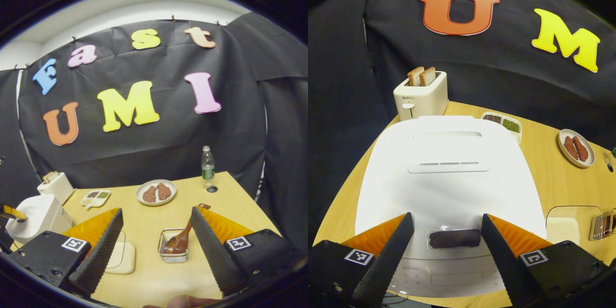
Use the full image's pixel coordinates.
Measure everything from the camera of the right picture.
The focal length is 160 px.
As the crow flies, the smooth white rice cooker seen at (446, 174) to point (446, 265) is 11.9 centimeters.
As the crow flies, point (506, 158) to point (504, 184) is 4.5 centimeters.
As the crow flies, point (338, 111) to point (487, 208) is 71.2 centimeters.
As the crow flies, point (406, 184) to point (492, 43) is 59.6 centimeters.
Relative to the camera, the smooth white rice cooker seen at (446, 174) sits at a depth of 18.2 centimeters.
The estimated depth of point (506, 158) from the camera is 20.4 centimeters.
